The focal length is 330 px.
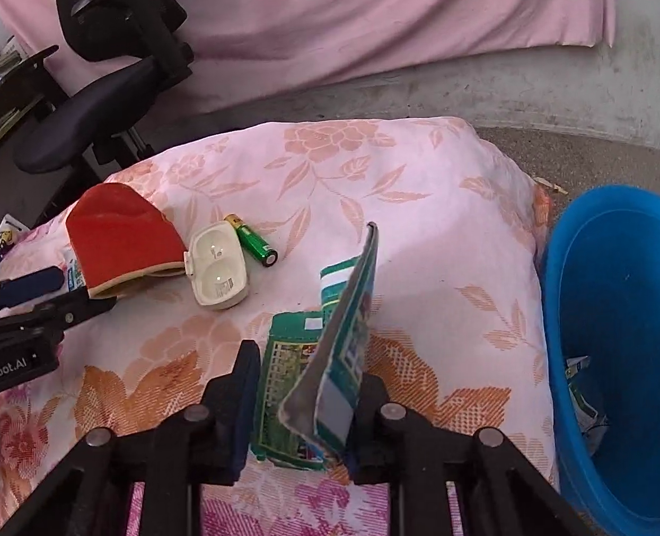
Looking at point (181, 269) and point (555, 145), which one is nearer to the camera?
point (181, 269)

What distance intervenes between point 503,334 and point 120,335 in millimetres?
181

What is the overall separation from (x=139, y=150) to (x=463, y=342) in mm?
955

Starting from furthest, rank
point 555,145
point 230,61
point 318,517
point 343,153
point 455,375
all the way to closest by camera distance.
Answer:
point 555,145 → point 230,61 → point 343,153 → point 455,375 → point 318,517

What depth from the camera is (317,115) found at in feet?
3.356

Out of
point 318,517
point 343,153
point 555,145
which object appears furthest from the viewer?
point 555,145

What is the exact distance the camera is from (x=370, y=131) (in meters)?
0.216

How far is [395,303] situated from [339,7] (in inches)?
34.22

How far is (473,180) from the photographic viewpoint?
16.9 cm

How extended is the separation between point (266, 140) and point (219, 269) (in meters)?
0.117

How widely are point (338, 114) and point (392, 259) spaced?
1006 mm

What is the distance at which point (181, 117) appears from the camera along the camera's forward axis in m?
0.920

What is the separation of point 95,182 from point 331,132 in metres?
1.550

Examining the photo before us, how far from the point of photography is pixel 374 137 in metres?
0.211

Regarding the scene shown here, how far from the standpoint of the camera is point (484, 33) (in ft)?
2.127

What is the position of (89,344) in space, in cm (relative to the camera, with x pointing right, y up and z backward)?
(-13.1, -4.3, -13.9)

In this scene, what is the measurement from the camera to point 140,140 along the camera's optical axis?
756 millimetres

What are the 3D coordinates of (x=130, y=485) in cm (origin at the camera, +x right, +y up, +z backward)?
(-4.9, -5.6, -5.7)

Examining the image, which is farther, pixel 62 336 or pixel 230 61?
pixel 230 61

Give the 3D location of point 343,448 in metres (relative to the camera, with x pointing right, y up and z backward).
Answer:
(0.004, -0.045, -0.073)

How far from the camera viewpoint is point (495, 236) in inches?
5.72

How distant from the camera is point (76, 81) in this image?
69.6 cm

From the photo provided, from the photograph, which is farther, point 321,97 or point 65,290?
point 321,97
